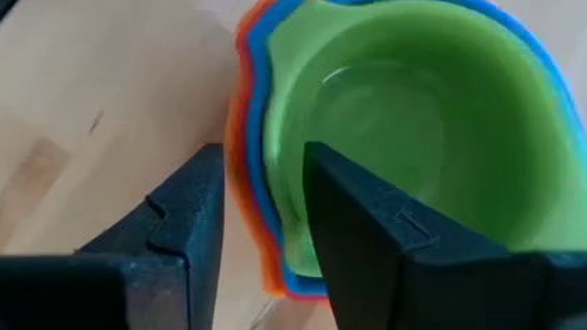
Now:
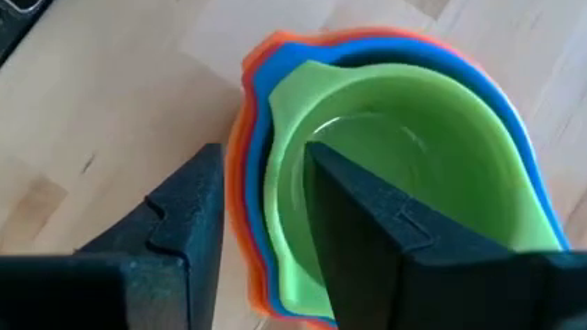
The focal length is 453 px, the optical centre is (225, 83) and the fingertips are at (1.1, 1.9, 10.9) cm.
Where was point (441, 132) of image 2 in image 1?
[464, 74]
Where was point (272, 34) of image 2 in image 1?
out of view
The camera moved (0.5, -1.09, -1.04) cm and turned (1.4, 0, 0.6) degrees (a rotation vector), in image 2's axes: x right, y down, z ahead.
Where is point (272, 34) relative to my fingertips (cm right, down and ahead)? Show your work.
Same point in image 1: out of view, so can't triangulate
Depth ≈ 18.2 cm
Right of the camera = (x - centre x) × depth / focal length = (272 - 225) × 18.2 / 453 = 1.9 cm
Down from the camera = (y - centre y) × depth / focal length = (34 - 83) × 18.2 / 453 = -2.0 cm
From the fingertips = (right, down, depth) - fingertips = (1.9, -2.0, 18.2) - (1.1, 1.9, 10.9) = (0.8, -3.9, 7.3) cm
Between the fingers? no
